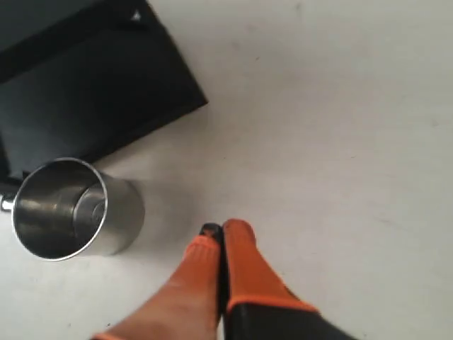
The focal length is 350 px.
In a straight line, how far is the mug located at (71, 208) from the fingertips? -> 28.9 cm
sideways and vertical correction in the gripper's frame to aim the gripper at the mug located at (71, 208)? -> left by 15.6 cm, down by 10.6 cm
